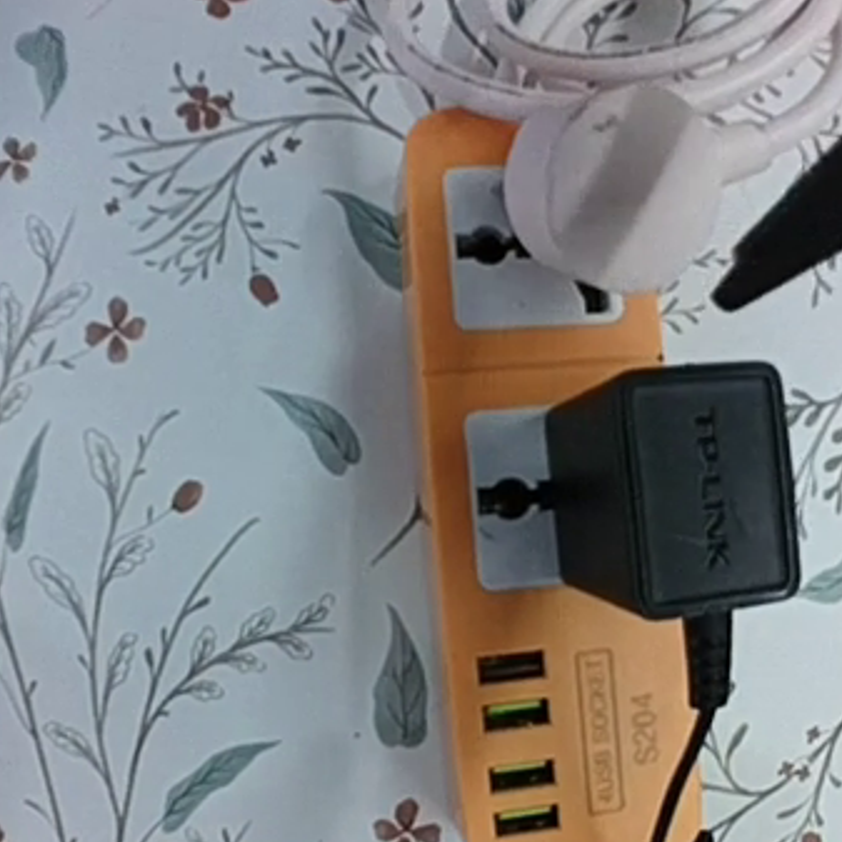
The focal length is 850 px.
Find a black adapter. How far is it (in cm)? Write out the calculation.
Location: (668, 455)
Edges: (661, 367), (683, 616)
Apparent size = √((683 − 661)² + (616 − 367)²) = 250 px
Physical size ≈ 3.4 cm
Depth = focal length × physical size ÷ apparent size = 850 × 3.4 ÷ 250 = 11.6 cm
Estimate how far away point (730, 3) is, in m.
0.210
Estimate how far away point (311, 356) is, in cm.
18.6
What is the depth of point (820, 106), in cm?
15.8
